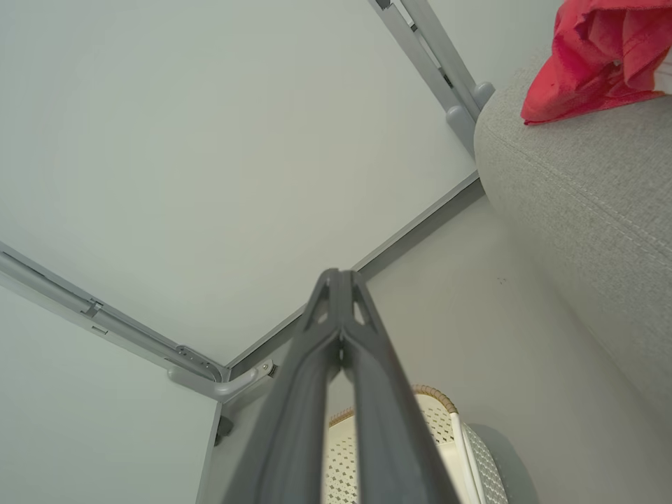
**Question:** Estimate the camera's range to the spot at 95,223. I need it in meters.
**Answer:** about 0.782 meters

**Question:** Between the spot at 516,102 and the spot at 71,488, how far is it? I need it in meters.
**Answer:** about 0.929 meters

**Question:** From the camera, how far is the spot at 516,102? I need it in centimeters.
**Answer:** about 36.6 centimeters

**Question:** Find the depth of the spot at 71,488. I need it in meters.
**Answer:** about 0.594 meters

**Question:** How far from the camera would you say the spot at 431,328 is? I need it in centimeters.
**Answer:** about 70.0 centimeters

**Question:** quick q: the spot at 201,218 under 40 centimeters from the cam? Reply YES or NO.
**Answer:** NO

